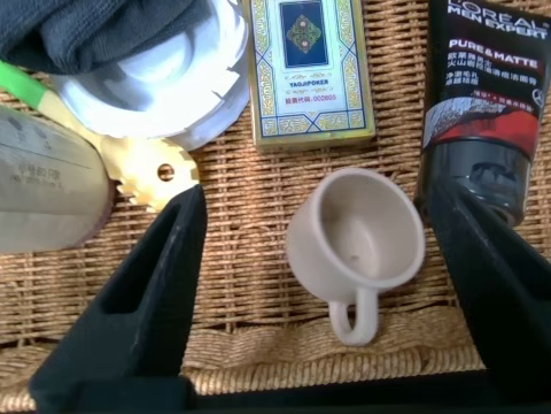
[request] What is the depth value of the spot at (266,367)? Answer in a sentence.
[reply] The scene depth at the spot at (266,367) is 5.8 inches.
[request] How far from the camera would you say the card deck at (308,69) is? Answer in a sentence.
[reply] The distance from the camera to the card deck at (308,69) is 7.4 inches.
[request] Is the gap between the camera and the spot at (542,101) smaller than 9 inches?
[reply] yes
